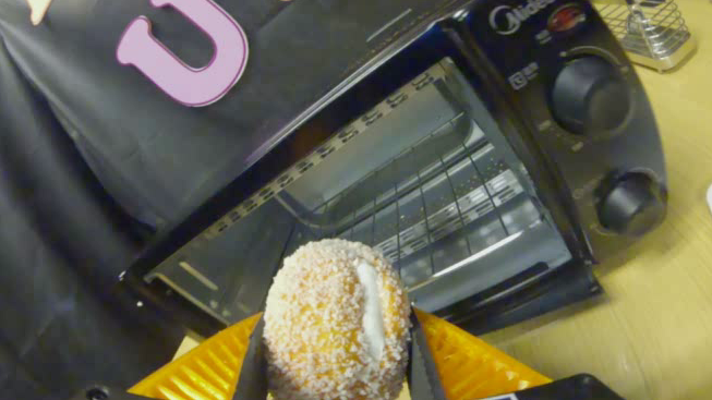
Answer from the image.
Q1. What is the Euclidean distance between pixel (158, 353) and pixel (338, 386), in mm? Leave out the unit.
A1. 910

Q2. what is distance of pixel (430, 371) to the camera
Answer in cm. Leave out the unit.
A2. 8.9

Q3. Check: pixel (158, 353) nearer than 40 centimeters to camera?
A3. No

